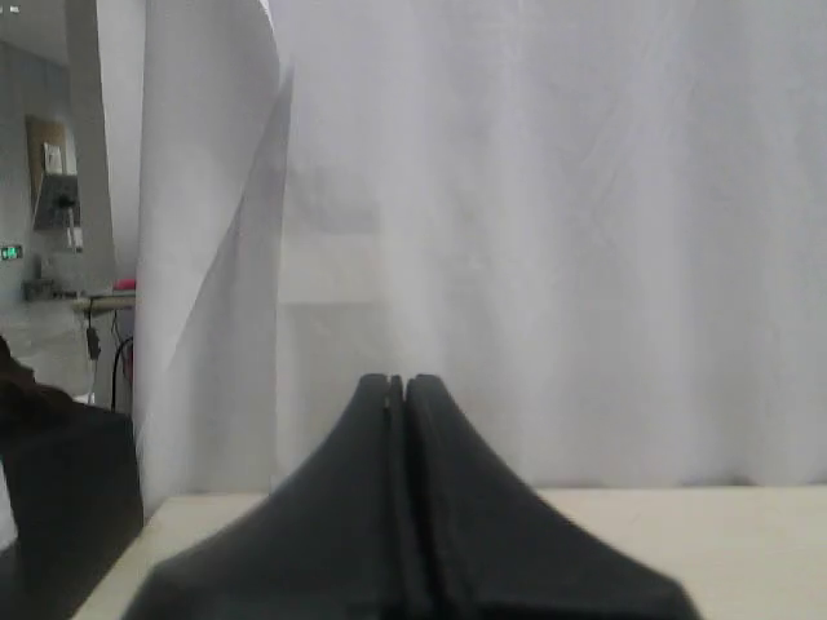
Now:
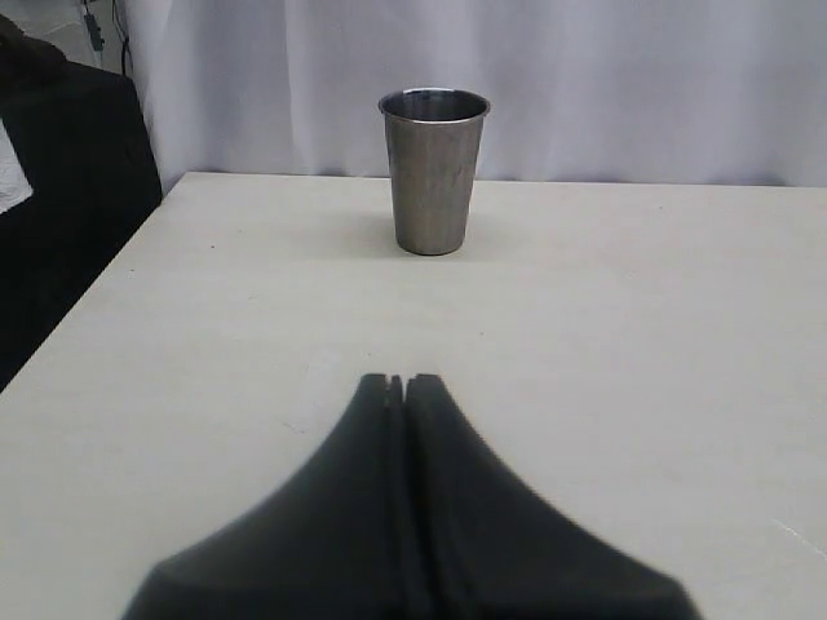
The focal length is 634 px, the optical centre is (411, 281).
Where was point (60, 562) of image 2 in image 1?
out of view
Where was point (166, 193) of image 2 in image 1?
[146, 521]
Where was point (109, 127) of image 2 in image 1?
[101, 463]
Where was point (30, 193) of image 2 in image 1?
[14, 536]
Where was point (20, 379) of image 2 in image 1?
out of view
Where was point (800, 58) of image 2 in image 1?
[733, 369]
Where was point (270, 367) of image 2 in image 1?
out of view
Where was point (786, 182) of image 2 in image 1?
[751, 481]
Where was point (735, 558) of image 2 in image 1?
out of view
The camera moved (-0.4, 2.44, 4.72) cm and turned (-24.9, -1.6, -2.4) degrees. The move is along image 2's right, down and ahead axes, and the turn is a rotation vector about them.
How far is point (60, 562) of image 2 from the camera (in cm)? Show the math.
Match in image 1: out of view, so can't triangulate
Depth ≈ 30.5 cm
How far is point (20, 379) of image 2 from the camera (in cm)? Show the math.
Match in image 1: out of view, so can't triangulate
Depth ≈ 41.3 cm
